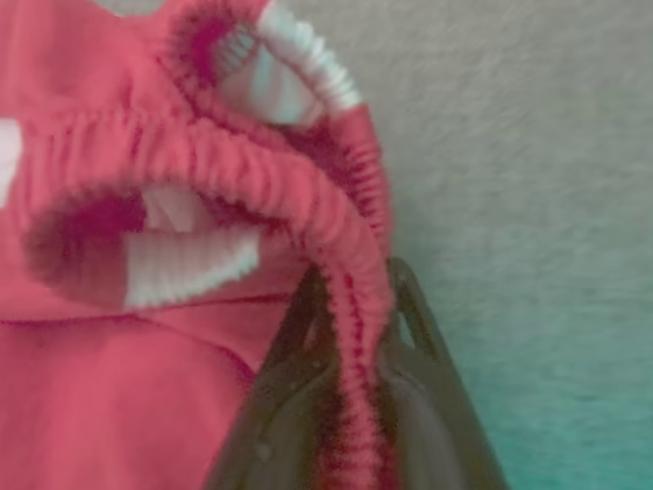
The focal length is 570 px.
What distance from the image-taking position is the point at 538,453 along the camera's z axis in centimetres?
10.3

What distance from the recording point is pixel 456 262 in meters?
0.117

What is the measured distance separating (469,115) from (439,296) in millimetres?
41

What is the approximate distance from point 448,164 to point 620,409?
2.30 inches

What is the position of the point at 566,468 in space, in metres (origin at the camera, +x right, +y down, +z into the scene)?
(0.043, 0.040, 0.101)

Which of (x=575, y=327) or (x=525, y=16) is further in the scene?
(x=525, y=16)

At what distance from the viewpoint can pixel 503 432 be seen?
10.7cm

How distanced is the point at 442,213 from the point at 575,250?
0.090ft

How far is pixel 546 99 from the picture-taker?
0.393 feet

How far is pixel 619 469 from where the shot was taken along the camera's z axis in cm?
9.9

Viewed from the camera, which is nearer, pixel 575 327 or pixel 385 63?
pixel 575 327

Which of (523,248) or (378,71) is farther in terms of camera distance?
(378,71)

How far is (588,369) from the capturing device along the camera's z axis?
4.10 inches

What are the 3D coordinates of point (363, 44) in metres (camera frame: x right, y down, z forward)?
(0.009, -0.049, 0.140)

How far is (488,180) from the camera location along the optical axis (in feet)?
0.391

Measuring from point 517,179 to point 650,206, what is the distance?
0.084ft

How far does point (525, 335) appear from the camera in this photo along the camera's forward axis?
0.109m
